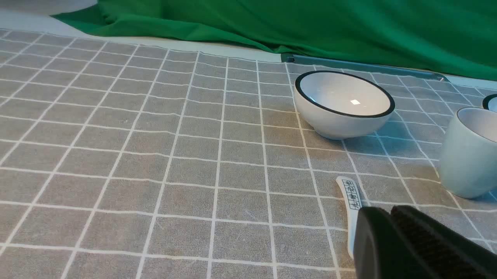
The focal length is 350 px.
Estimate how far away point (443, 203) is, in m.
0.349
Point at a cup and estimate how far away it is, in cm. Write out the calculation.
Location: (470, 155)
Edge pixels: (467, 107), (467, 198)
Size in the image = 198 - 107 = 91 px
Actual size ≈ 9.2 cm
Distance from the camera = focal length * actual size / size in the image = 350 * 9.2 / 91 = 35.4 cm
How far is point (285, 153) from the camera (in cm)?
38.3
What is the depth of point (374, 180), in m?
0.365
